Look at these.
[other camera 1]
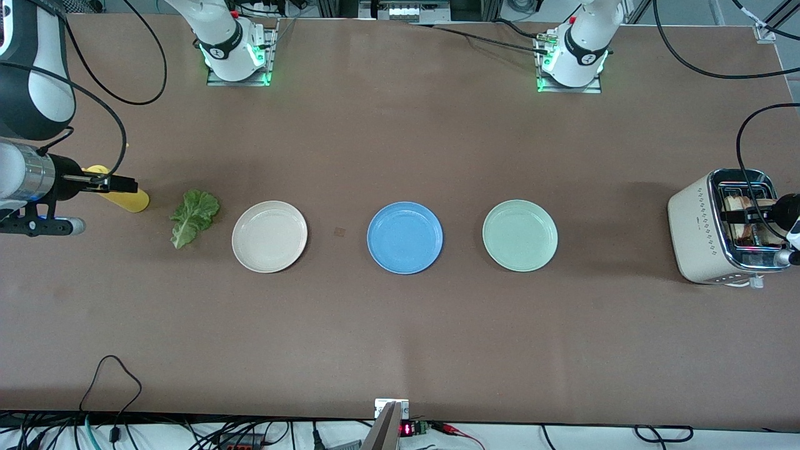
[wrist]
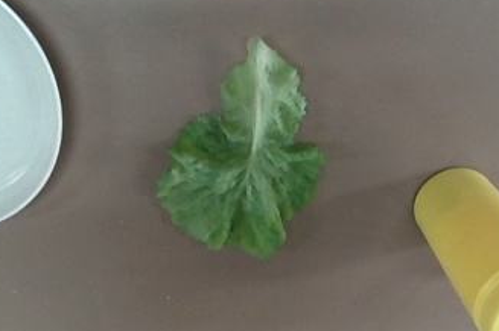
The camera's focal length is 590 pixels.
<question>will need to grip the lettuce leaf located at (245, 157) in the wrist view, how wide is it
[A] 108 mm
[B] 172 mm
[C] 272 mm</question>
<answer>A</answer>
